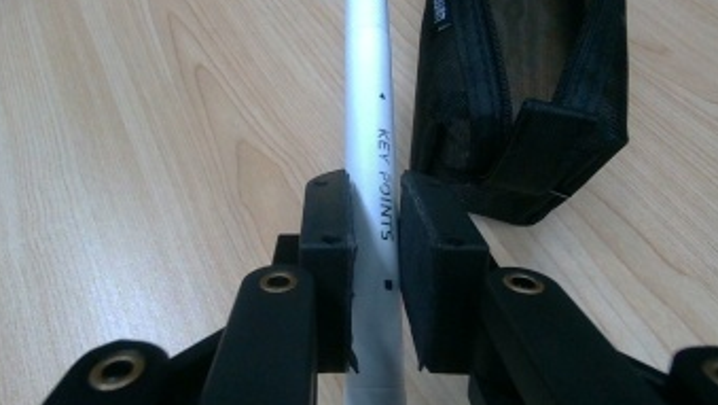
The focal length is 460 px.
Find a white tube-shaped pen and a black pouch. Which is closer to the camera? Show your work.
White tube-shaped pen: at (375, 393), depth ~ 9.0 cm
Black pouch: at (519, 128), depth ~ 12.6 cm
Compare the depths: 9.0 < 12.6
Closer to the camera: white tube-shaped pen
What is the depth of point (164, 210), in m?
0.204
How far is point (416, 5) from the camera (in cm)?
27.1
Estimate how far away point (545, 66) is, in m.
0.241
